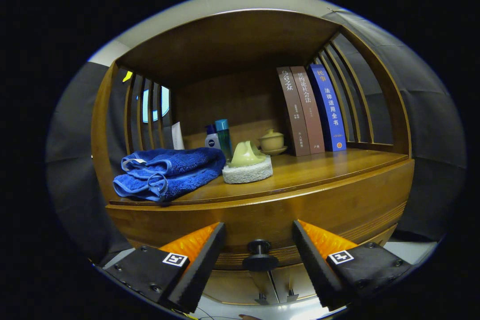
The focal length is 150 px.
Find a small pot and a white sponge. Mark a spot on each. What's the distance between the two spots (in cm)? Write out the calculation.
Small pot: pixel (271, 140), depth ~ 38.6 cm
White sponge: pixel (242, 174), depth ~ 18.7 cm
Offset in the image plane ~ 10.8 cm
Depth offset = 38.6 - 18.7 = 19.9 cm
Distance = sqrt(offset in the image plane**2 + depth offset**2) = sqrt(10.8**2 + 19.9**2) = 22.6 cm
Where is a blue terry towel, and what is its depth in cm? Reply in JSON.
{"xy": [166, 172], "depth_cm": 16.6}
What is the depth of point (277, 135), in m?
0.382
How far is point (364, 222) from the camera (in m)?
0.136
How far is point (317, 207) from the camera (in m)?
0.132
